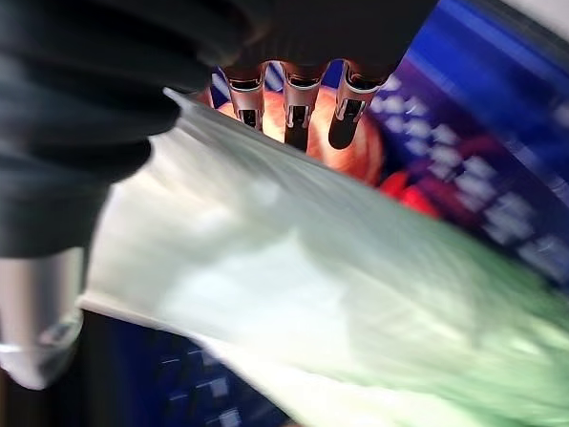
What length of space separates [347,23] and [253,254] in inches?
2.72

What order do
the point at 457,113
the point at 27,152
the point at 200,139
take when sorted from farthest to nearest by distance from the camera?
the point at 457,113 > the point at 200,139 > the point at 27,152

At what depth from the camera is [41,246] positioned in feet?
0.17

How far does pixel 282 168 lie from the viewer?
0.10 metres

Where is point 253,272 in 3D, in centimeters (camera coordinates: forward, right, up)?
(10.3, -1.1, -2.1)

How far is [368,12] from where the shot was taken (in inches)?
2.84

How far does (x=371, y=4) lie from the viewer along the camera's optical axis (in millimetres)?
70

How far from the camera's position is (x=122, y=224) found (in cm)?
9.3

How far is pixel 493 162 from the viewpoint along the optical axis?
0.18 metres

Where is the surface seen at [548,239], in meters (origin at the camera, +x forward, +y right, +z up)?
(0.170, 0.143, -0.014)

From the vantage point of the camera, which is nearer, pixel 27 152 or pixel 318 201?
pixel 27 152

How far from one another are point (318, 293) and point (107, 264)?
0.234 ft

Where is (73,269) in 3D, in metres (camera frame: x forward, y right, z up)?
(0.061, -0.043, -0.012)

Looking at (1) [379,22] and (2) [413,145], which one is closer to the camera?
(1) [379,22]

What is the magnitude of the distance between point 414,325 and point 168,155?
110 millimetres

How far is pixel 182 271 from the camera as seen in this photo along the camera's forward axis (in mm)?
98

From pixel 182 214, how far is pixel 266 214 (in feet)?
0.09

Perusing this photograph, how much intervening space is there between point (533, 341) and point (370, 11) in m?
0.15

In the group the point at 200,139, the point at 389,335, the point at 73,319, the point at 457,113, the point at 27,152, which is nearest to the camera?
the point at 27,152

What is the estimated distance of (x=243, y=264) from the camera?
102 mm

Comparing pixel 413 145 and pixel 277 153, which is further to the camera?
pixel 413 145

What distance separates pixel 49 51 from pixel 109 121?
0.01 metres

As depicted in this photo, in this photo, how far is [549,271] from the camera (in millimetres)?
179
